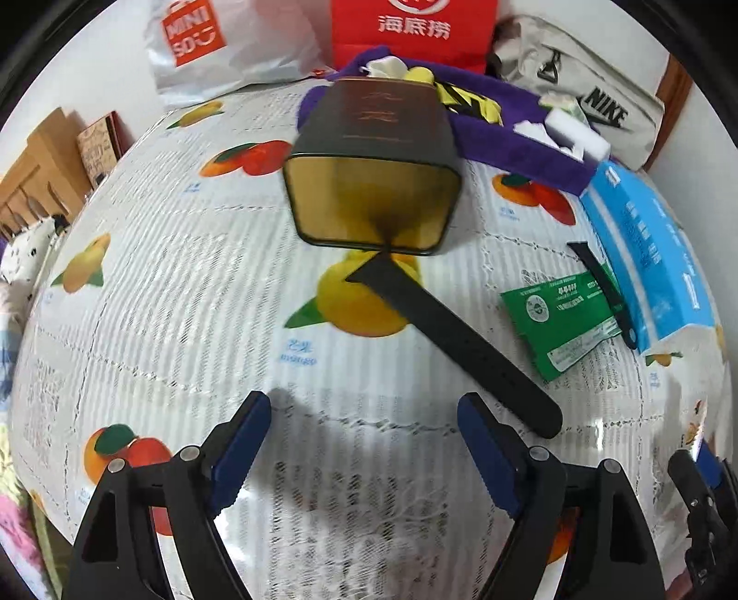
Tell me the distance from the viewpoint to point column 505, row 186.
19.0 cm
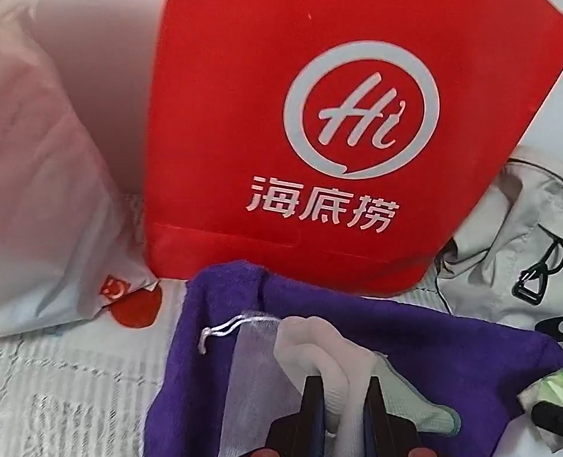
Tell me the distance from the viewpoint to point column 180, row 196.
21.9 cm
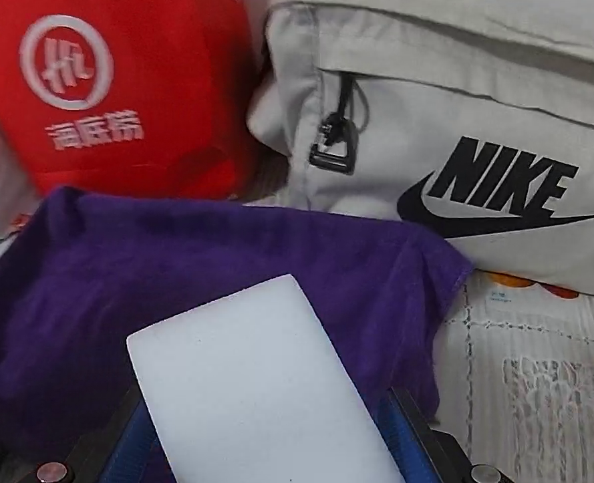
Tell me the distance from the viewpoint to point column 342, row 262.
27.5 cm
